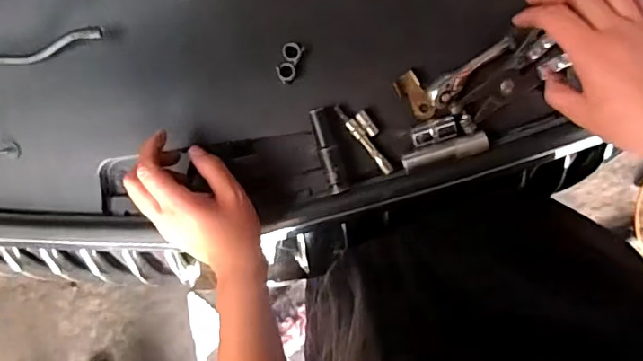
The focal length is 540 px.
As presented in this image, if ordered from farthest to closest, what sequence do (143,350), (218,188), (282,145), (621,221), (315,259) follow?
(143,350), (621,221), (315,259), (282,145), (218,188)

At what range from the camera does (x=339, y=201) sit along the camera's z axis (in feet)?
1.66

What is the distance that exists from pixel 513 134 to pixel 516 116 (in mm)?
18

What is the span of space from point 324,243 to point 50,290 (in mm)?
1261

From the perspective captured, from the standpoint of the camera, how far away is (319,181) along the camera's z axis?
1.722 feet

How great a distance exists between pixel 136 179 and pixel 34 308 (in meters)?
1.31

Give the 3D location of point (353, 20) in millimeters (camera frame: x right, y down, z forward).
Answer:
(30, -149, 505)

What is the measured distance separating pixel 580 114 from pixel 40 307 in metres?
1.54

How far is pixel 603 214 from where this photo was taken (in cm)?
136.2

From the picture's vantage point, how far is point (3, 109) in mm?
526

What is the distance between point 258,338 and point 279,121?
195mm

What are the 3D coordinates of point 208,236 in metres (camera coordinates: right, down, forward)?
(-0.096, 0.048, 0.461)

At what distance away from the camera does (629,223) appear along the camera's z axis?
1344 mm

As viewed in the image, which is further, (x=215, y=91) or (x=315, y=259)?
(x=315, y=259)

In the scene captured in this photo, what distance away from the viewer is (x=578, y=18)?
0.40 meters

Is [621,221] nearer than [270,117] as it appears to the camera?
No

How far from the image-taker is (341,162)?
19.53 inches

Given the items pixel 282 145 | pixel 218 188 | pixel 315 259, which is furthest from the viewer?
pixel 315 259

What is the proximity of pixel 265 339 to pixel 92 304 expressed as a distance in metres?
1.21

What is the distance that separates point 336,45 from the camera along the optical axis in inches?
19.92

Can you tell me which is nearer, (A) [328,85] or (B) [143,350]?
(A) [328,85]

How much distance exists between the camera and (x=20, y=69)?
0.52 meters

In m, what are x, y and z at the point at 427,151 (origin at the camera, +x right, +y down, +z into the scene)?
(0.097, -0.027, 0.494)
